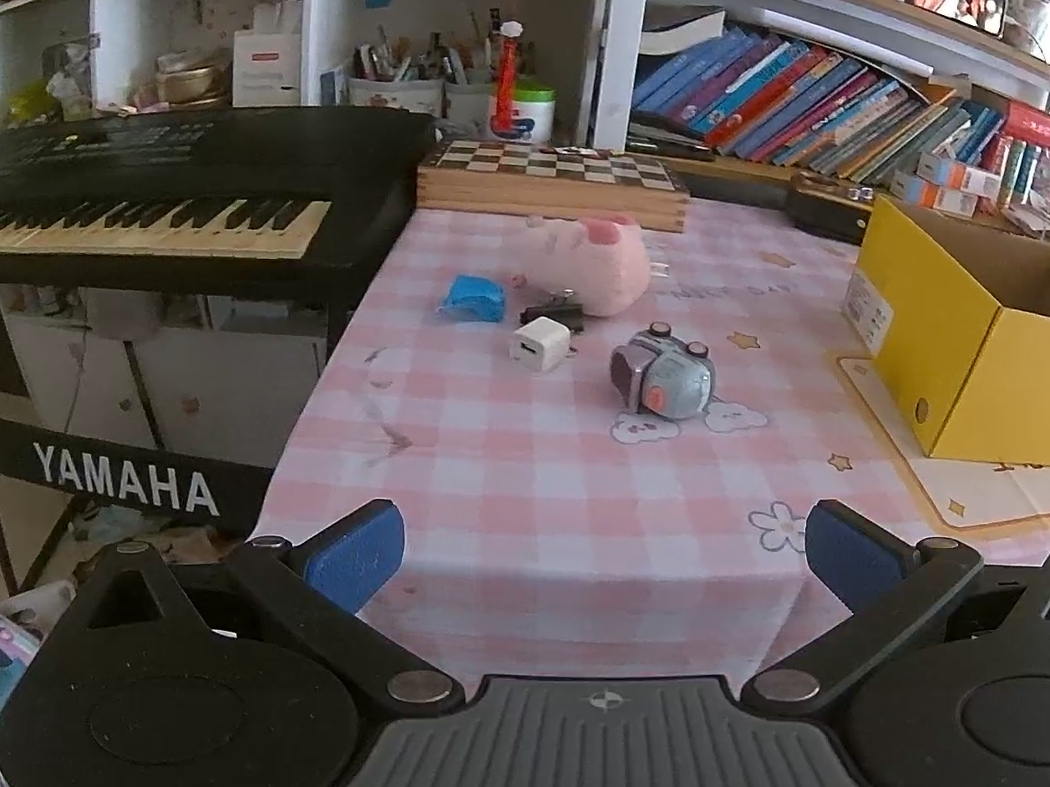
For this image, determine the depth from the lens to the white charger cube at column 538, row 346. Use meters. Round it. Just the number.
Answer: 0.39
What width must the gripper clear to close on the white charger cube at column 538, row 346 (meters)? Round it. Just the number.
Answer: 0.04
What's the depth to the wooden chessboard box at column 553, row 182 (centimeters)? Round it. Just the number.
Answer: 63
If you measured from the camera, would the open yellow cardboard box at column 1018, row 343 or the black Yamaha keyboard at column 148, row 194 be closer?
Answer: open yellow cardboard box
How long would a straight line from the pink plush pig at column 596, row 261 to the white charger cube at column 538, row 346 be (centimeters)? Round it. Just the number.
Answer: 8
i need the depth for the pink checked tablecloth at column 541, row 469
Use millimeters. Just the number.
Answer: 328
